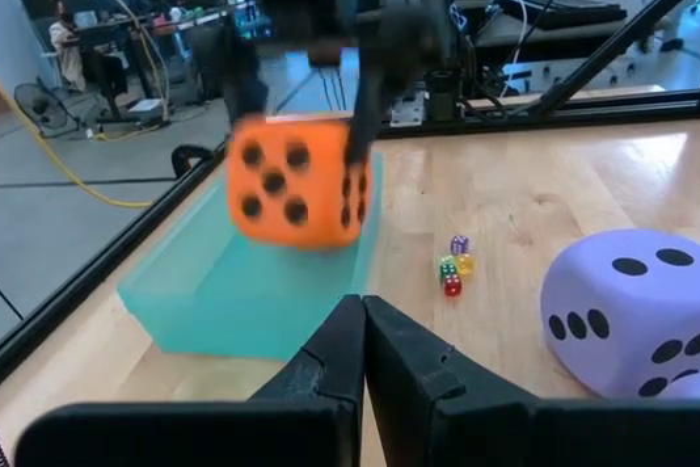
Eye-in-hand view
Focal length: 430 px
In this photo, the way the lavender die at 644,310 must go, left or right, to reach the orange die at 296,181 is left.
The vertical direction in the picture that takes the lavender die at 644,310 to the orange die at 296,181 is up.
